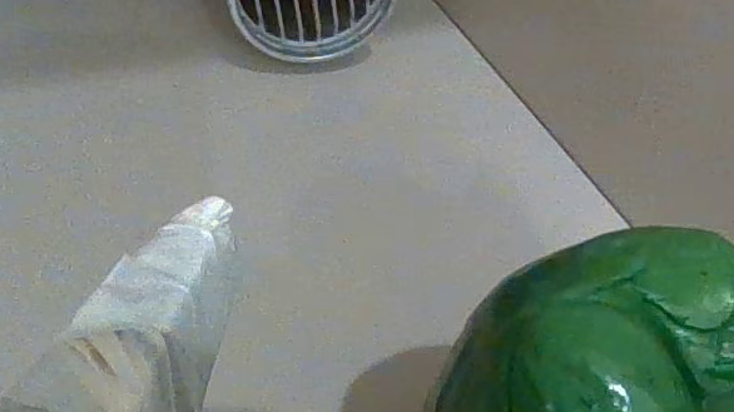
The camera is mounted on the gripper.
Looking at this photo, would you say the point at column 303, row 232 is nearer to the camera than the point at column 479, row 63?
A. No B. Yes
B
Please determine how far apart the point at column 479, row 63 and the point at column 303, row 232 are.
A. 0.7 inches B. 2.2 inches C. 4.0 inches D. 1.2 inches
C
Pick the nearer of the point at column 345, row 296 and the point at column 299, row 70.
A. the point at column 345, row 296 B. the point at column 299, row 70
A
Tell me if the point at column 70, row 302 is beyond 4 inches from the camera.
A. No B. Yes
B
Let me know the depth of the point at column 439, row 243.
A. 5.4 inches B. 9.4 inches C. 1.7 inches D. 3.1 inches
B
